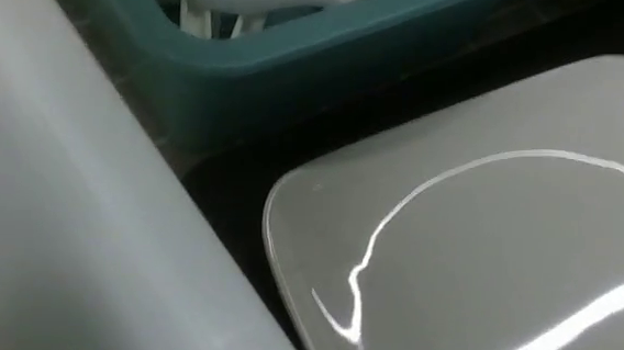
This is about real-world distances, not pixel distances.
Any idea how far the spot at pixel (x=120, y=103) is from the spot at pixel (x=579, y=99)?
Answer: approx 274 mm
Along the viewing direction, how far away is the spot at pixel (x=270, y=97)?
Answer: Its depth is about 394 mm.
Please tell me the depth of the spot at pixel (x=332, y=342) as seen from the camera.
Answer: The spot at pixel (x=332, y=342) sits about 361 mm away.
